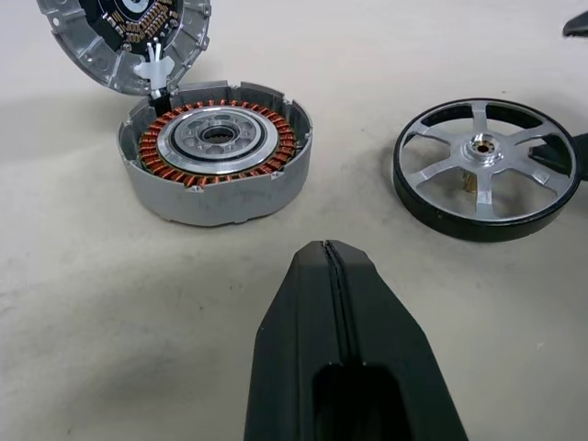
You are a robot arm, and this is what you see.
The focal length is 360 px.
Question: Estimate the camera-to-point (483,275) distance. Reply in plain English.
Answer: Depth: 15.2 cm.

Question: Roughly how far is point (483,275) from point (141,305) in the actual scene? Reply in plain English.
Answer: approx 14.0 cm

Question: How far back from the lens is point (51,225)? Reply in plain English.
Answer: 16.4 cm from the camera.

